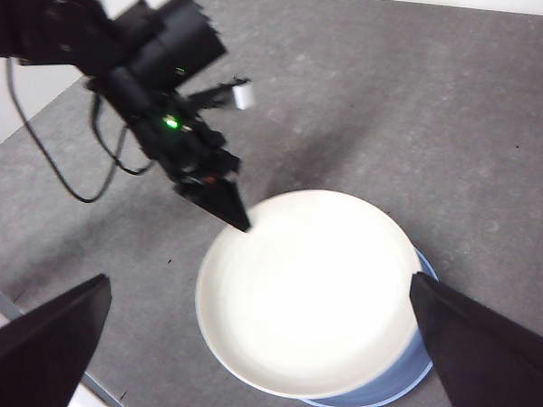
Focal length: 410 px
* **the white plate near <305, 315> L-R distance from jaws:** 4.0 centimeters right
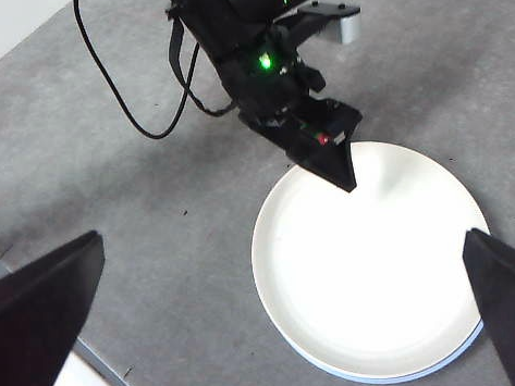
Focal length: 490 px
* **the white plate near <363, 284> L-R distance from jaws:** 7.0 centimeters right
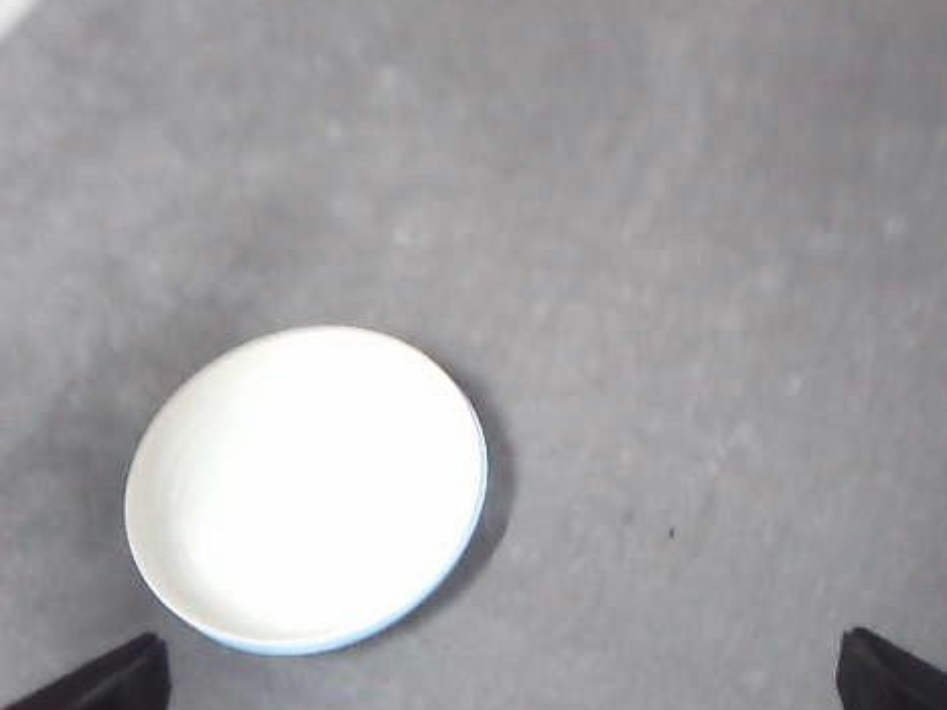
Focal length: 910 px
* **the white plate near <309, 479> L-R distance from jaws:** 11.4 centimeters left
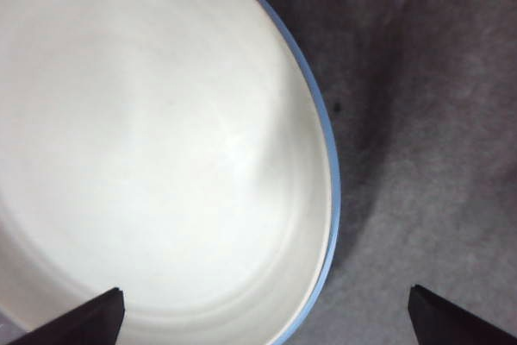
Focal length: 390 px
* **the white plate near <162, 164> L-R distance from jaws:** 5.1 centimeters left
